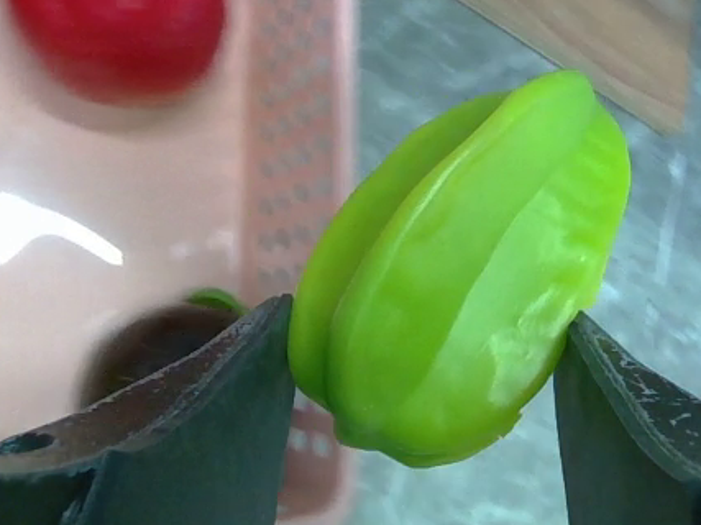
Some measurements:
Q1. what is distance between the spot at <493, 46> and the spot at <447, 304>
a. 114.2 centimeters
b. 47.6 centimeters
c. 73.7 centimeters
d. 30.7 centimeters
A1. d. 30.7 centimeters

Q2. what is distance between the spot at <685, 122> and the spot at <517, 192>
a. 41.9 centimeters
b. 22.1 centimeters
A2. a. 41.9 centimeters

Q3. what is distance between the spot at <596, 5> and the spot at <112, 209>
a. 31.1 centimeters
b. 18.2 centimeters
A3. a. 31.1 centimeters

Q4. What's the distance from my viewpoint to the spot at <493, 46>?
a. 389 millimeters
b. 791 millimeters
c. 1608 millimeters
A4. a. 389 millimeters

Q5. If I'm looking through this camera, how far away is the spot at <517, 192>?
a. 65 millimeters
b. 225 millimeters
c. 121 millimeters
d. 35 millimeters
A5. c. 121 millimeters

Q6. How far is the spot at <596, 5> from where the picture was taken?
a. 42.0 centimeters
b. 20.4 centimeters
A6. a. 42.0 centimeters

